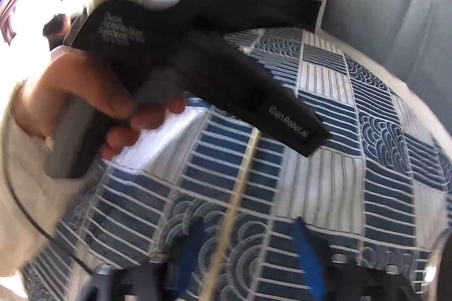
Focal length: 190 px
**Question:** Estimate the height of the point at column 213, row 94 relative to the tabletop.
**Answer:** Its height is 86 mm.

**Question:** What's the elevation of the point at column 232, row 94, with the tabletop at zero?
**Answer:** It's 85 mm up.

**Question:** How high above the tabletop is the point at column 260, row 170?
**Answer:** It's 0 mm up.

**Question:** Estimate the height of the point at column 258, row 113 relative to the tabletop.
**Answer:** It's 74 mm up.

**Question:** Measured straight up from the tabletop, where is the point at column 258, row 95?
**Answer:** It's 82 mm up.

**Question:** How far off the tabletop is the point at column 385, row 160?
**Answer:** It's 0 mm up.

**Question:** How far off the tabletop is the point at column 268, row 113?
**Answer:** It's 73 mm up.

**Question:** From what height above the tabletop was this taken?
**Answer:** It's 131 mm up.

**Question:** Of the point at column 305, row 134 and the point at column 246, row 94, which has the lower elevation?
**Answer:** It's the point at column 305, row 134.

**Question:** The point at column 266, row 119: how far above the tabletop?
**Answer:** It's 70 mm up.

